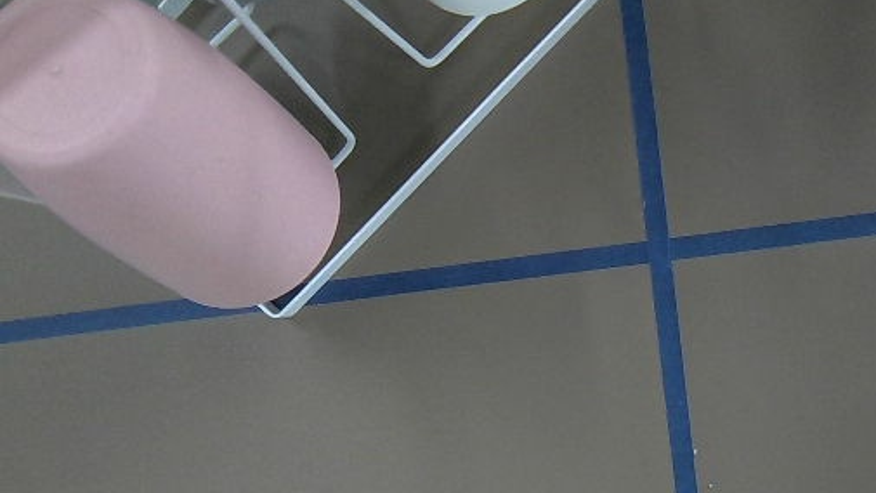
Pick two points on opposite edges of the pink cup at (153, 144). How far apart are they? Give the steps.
Physical size ≈ 6.8 cm
Edges: (97, 244), (211, 45)
Apparent size = √((211 − 97)² + (244 − 45)²) = 229 px
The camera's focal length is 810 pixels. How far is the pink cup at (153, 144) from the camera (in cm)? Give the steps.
Depth = focal length × physical size / apparent size = 810 × 6.8 / 229 = 24.1 cm
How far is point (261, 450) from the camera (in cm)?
36.9
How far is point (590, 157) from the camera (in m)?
0.35
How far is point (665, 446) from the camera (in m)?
0.36
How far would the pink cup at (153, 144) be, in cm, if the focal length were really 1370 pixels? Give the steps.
Depth = focal length × physical size / apparent size = 1370 × 6.8 / 229 = 40.7 cm
